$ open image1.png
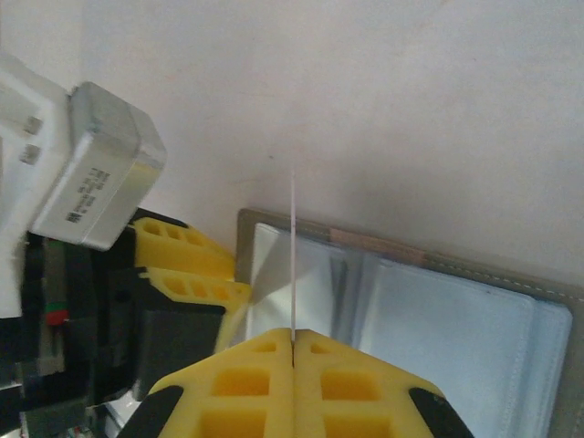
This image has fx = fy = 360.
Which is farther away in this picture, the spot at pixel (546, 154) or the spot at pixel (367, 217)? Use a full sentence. Of the spot at pixel (546, 154) and the spot at pixel (367, 217), the camera is farther from the spot at pixel (367, 217).
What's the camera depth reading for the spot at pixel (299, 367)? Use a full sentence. From the lens, the spot at pixel (299, 367) is about 71 millimeters away.
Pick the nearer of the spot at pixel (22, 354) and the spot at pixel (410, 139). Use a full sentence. Between the spot at pixel (22, 354) and the spot at pixel (410, 139), the lens is nearest to the spot at pixel (22, 354).
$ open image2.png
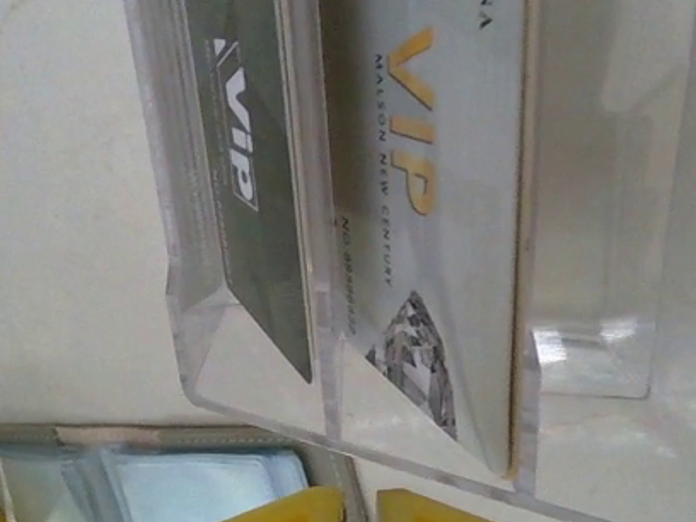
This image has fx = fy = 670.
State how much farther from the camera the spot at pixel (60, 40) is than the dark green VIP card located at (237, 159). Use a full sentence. The extra depth of the spot at pixel (60, 40) over the dark green VIP card located at (237, 159) is 36 millimeters.
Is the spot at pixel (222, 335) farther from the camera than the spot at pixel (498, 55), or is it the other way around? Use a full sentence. In terms of distance to the camera, between the spot at pixel (222, 335) and the spot at pixel (498, 55) the larger belongs to the spot at pixel (222, 335).
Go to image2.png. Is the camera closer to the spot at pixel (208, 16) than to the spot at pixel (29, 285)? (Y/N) Y.
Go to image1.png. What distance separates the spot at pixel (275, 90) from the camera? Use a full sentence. The depth of the spot at pixel (275, 90) is 180 millimeters.
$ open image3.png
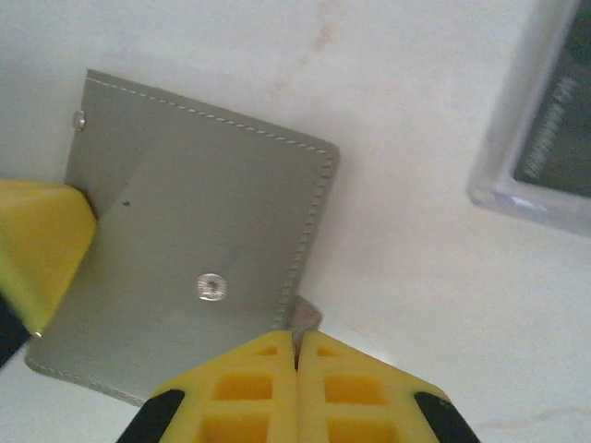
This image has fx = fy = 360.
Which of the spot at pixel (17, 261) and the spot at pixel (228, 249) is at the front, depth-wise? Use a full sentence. The spot at pixel (17, 261) and the spot at pixel (228, 249) differ in depth, and the closer of them is the spot at pixel (17, 261).
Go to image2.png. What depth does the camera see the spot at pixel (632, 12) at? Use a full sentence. Looking through the camera, the spot at pixel (632, 12) is about 120 millimeters away.
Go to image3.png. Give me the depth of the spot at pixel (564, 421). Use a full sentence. The range from the camera to the spot at pixel (564, 421) is 134 millimeters.
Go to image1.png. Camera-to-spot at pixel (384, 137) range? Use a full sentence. The spot at pixel (384, 137) is at a depth of 146 millimeters.
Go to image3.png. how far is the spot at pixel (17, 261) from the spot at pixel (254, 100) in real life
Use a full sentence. The actual distance between the spot at pixel (254, 100) and the spot at pixel (17, 261) is close to 79 millimeters.
